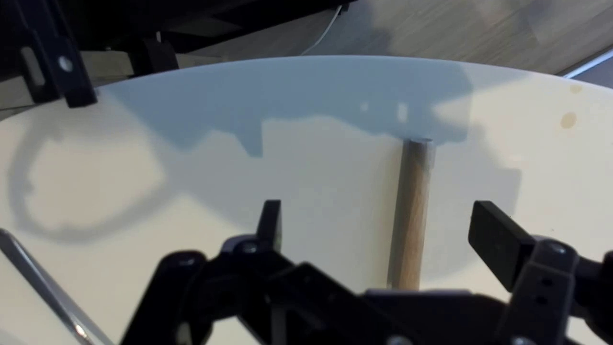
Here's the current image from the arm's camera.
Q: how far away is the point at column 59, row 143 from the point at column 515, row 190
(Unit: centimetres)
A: about 27.4 cm
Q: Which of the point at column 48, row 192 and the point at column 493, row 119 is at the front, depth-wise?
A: the point at column 493, row 119
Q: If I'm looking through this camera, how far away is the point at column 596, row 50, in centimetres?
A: about 88.9 cm
